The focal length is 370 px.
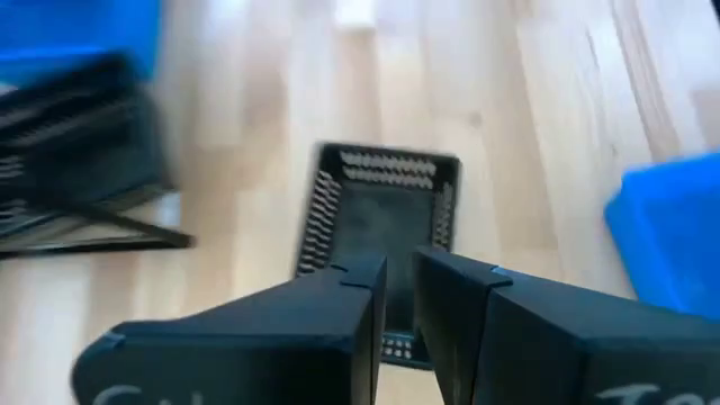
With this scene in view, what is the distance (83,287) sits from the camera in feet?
1.027

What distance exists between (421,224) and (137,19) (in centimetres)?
33.2

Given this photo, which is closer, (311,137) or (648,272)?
(648,272)

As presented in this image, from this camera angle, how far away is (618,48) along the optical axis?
1.101ft

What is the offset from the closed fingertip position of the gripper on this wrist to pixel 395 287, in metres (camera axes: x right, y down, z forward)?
(0.017, 0.048, 0.182)

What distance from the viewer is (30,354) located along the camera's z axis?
302mm

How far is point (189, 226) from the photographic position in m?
0.321

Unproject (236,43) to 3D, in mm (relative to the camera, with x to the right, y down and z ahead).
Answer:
(-128, -164, 369)

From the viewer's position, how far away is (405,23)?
1.178 ft

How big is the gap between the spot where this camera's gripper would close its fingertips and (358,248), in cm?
19.5

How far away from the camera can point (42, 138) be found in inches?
12.15

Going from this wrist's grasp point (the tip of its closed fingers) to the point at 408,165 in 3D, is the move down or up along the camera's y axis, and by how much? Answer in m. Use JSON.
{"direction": "up", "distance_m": 0.049}

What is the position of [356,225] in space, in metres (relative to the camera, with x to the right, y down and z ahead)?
(-0.005, 0.018, 0.309)

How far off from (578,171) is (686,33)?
177mm

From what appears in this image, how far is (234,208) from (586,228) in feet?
0.981

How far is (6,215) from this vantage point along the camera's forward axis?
0.278 m

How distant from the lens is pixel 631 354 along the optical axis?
35mm

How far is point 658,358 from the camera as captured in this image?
0.035 m

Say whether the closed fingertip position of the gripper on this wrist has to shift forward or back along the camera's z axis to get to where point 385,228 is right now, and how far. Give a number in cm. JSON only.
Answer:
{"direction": "forward", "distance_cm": 19.6}

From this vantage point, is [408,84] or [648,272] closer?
[648,272]

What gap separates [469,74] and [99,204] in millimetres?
337

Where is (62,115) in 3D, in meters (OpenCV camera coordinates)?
(-0.253, -0.075, 0.304)

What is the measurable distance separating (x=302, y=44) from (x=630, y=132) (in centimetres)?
31.4

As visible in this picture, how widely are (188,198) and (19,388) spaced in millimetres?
201
